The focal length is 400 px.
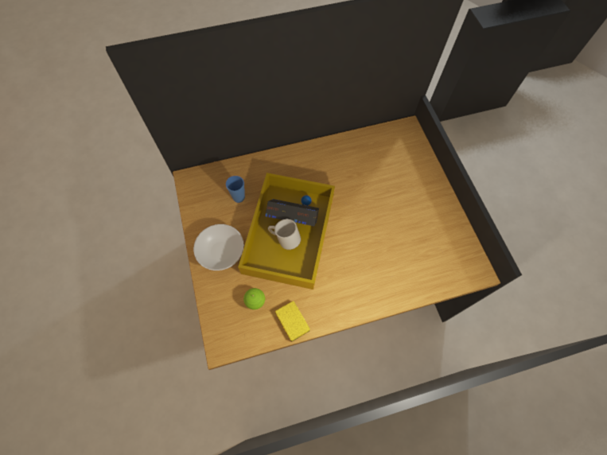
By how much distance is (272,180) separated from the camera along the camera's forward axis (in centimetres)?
152.7

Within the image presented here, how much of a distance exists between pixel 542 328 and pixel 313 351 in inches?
44.75

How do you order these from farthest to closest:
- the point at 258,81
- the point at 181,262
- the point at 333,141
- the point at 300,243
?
the point at 181,262 → the point at 333,141 → the point at 300,243 → the point at 258,81

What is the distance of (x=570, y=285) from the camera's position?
2.079m

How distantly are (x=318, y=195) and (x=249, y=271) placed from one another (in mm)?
407

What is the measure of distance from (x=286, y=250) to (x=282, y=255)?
0.084 feet

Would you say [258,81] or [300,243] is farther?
[300,243]

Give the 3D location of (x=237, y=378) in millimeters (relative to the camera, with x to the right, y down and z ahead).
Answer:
(-308, 701, 1876)

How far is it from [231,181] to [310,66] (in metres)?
0.488

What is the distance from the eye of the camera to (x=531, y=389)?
73.63 inches

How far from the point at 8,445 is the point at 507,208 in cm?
269.2

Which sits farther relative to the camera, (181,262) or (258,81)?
(181,262)

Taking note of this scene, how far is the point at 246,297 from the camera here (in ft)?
4.335

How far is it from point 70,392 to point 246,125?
146.4 cm

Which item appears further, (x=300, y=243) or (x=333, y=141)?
(x=333, y=141)

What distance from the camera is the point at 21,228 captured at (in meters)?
2.177

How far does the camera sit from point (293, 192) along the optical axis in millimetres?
1550

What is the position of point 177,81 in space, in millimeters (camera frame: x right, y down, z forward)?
(-384, -442, 1215)

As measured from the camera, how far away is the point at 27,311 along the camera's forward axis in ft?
6.537

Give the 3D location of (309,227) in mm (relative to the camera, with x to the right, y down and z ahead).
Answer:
(20, 1, 1488)

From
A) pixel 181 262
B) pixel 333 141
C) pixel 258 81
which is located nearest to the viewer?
pixel 258 81

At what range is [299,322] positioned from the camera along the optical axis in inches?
51.83

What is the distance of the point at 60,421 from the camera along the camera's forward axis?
1.793 m
